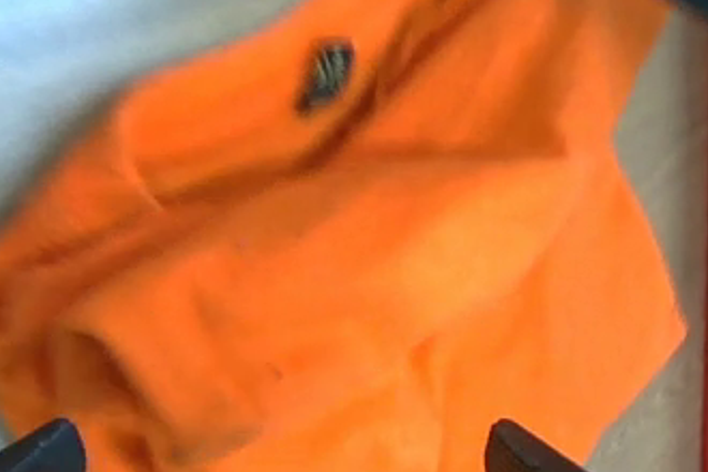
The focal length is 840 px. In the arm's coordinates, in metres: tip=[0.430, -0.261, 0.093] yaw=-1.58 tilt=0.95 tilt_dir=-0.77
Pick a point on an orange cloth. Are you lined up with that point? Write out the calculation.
Orange cloth: pixel (282, 310)
Where the gripper would land, going straight down: (197, 403)
Offset right in the picture ~ 0.022 m
Offset up in the picture ~ 0.015 m
Picture right, in the arm's axes = (cos(yaw), sin(yaw)) = (cos(-1.58), sin(-1.58)) = (-0.009, -1.000)
Picture up, in the arm's axes = (-sin(yaw), cos(yaw)) = (1.000, -0.009)
Move = offset right * picture right + offset up * picture up = 0.022 * (-0.009, -1.000) + 0.015 * (1.000, -0.009) = (0.015, -0.022) m
Target = tip + move = (0.430, -0.261) + (0.015, -0.022) = (0.445, -0.283) m
Distance to move = sqrt(0.015**2 + (-0.022)**2) = 0.027 m
Lined up (within 0.02 m)? 0.027 >= 0.02, so no
